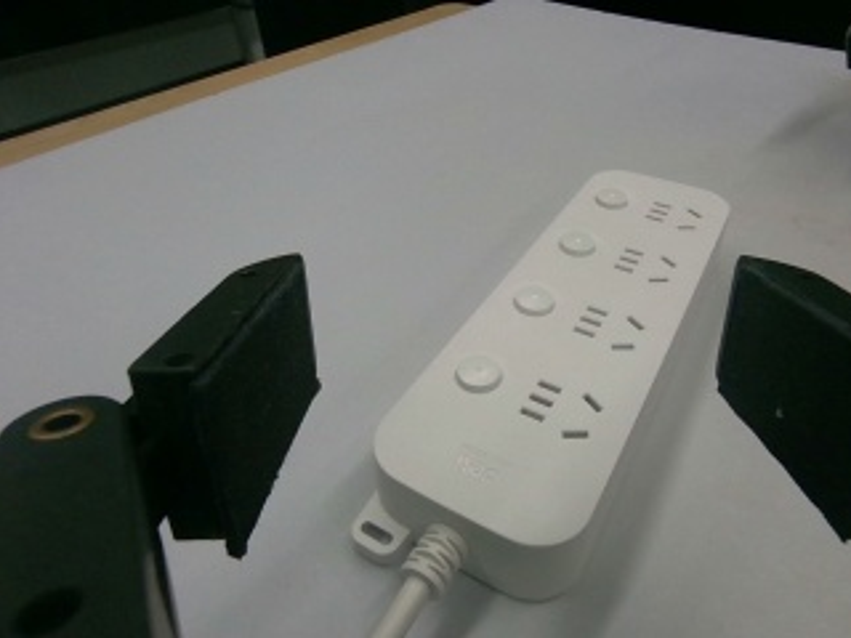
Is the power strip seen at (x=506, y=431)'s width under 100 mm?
Yes
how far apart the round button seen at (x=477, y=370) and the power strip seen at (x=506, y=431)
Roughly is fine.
24 mm
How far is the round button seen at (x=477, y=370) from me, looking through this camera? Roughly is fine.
186 mm
